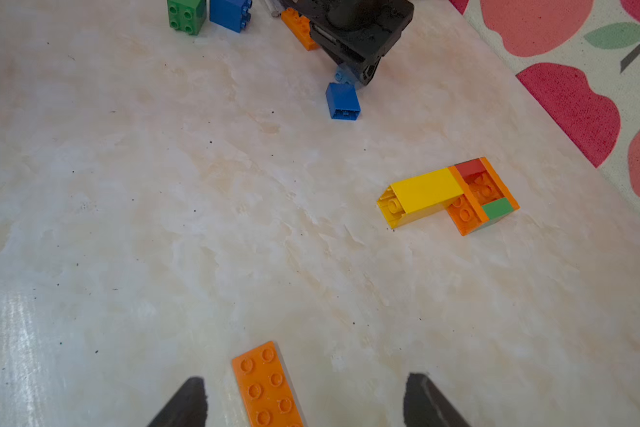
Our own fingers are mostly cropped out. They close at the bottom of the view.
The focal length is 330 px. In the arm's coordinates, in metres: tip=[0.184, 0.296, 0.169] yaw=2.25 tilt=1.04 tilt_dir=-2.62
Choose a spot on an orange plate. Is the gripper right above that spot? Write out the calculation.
Orange plate: at (269, 402)
Going straight down, the gripper lands at: (246, 414)
Error right in the picture ≈ 0.016 m
Error up in the picture ≈ 0.007 m
Picture right, in the arm's axes = (cos(yaw), sin(yaw)) = (cos(2.25), sin(2.25)) = (-0.628, 0.778)
Picture up, in the arm's axes = (-sin(yaw), cos(yaw)) = (-0.778, -0.628)
Move = error right × picture right + error up × picture up = 0.016 × (-0.628, 0.778) + 0.007 × (-0.778, -0.628) = (-0.015, 0.008) m
Target = tip + move = (0.184, 0.296) + (-0.015, 0.008) = (0.169, 0.304) m
Distance to move = √((-0.015)² + 0.008²) = 0.017 m
Lined up (within 0.02 m)? 0.017 < 0.02, so yes
